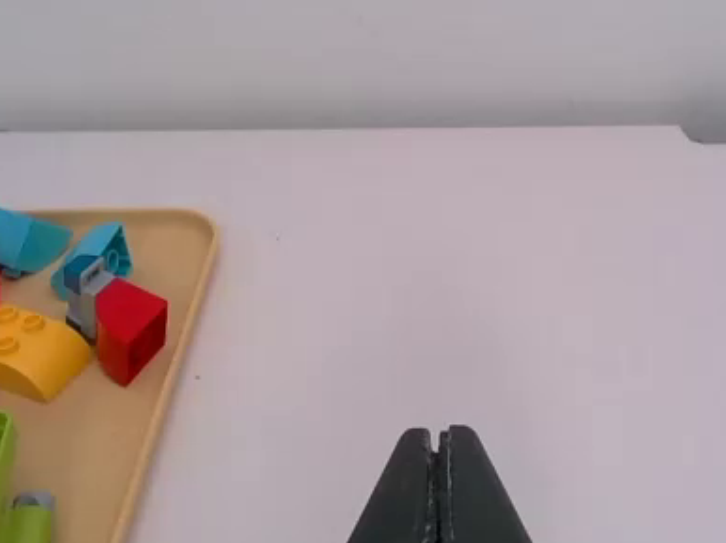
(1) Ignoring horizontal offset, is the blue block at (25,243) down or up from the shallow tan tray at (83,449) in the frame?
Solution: Up
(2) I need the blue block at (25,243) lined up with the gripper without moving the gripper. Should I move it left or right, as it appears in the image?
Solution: Right
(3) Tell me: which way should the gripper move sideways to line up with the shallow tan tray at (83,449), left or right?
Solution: Left
